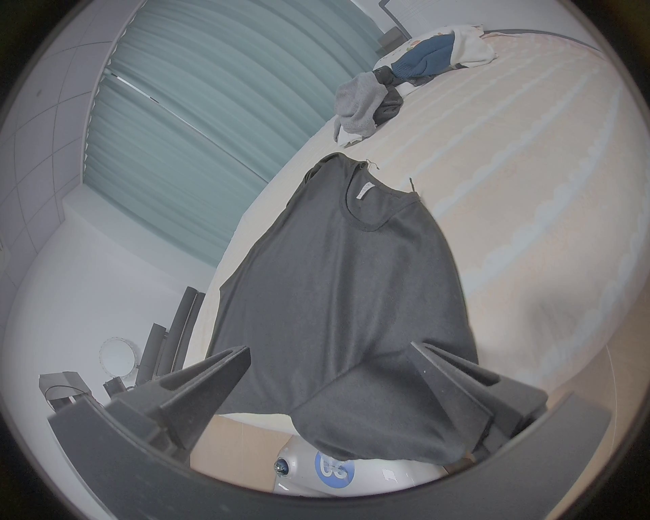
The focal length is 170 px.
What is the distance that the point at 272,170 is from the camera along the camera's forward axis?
1.493 m

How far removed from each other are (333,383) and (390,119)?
50.2 cm

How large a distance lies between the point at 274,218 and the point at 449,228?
0.514 metres

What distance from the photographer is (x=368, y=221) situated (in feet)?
0.696

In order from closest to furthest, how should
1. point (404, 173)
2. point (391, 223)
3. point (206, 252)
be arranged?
point (391, 223) < point (404, 173) < point (206, 252)

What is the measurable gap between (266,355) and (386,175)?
0.312 m

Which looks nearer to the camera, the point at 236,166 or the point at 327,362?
the point at 327,362

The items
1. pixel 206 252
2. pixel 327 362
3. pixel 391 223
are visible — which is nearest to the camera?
pixel 327 362

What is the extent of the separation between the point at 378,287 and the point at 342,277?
4.9 centimetres

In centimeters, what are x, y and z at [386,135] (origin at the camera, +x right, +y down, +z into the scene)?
(12.8, -25.7, 30.4)

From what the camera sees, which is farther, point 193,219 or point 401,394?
point 193,219

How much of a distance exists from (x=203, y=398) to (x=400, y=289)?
140mm

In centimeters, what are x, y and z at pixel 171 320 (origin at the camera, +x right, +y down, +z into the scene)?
(-190.7, 76.1, 168.6)

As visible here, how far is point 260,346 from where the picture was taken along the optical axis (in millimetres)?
241

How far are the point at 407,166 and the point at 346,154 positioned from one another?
0.227m

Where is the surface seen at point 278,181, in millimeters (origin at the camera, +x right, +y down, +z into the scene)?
(-261, -442, 929)

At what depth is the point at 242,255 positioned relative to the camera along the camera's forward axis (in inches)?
25.30

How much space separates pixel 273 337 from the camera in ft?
0.743

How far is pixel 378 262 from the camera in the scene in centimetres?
16.7

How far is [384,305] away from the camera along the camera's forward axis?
13.6 centimetres

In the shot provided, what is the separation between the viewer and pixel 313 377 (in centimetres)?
14.7

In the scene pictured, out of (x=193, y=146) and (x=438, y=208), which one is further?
(x=193, y=146)

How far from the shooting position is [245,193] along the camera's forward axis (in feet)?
5.362
